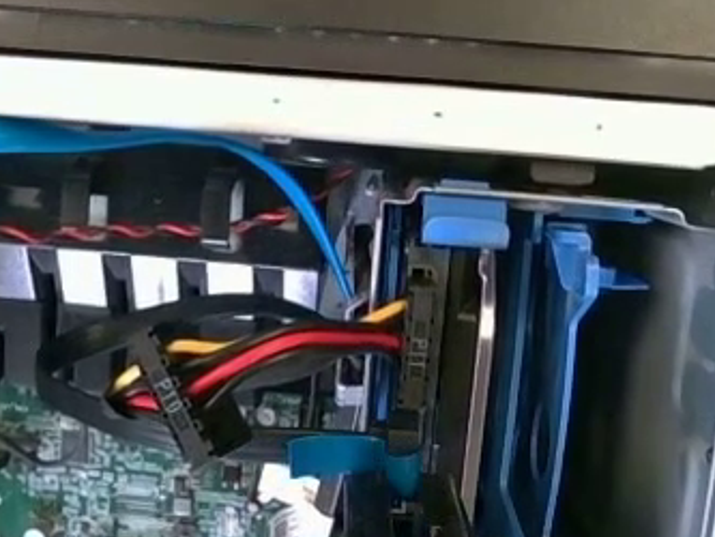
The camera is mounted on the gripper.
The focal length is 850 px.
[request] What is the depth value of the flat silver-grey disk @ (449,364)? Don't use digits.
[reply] eighteen centimetres
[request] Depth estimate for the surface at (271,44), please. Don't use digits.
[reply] fifteen centimetres
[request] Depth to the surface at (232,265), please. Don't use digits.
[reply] twenty-two centimetres
